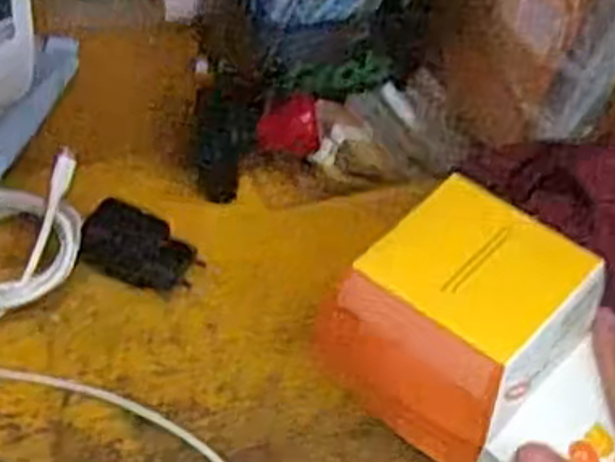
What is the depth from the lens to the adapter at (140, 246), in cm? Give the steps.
Edge pixels: (82, 223), (190, 273)
Actual size across the view ≈ 6.6 cm
Size in pixels = sqrt((190 - 82)^2 + (273 - 223)^2) = 119 px
Focal length ≈ 1010 px
Depth = focal length * actual size / size in pixels = 1010 * 6.6 / 119 = 56.0 cm
